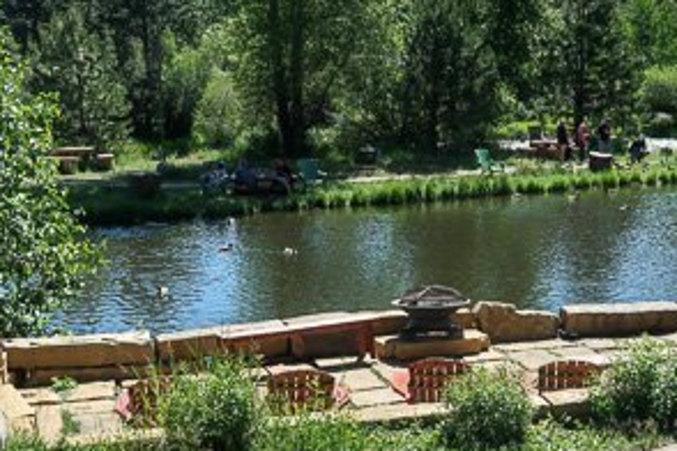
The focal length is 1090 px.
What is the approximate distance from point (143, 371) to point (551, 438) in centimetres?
435

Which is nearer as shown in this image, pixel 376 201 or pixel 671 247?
pixel 671 247

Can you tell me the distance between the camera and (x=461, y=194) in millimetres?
30495

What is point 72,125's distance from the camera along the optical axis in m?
41.7

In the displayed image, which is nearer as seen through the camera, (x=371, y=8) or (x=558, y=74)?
(x=371, y=8)

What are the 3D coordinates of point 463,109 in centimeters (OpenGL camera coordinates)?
(455, 421, -3928)

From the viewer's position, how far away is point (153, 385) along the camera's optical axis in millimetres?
7353

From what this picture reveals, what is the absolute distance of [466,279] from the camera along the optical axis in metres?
18.8

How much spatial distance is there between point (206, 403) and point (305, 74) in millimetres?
33131

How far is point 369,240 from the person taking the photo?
23.7 meters

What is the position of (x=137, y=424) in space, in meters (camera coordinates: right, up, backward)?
(-1.21, -1.21, -6.86)

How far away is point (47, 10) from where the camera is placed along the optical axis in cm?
6818

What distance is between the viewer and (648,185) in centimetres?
3136

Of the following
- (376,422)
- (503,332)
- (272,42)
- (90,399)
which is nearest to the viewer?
(376,422)

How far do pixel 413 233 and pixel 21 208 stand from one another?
13.9m

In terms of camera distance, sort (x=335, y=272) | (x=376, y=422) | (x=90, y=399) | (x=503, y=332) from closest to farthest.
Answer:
(x=376, y=422)
(x=90, y=399)
(x=503, y=332)
(x=335, y=272)

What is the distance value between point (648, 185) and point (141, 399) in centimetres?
2620

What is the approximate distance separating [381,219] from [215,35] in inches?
677

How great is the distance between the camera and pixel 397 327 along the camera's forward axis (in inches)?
442

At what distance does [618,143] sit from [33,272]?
3299 centimetres

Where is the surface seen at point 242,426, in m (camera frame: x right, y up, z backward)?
(-0.53, -1.15, -6.36)

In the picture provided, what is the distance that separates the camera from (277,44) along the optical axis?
121 feet

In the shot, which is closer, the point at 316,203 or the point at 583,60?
the point at 316,203
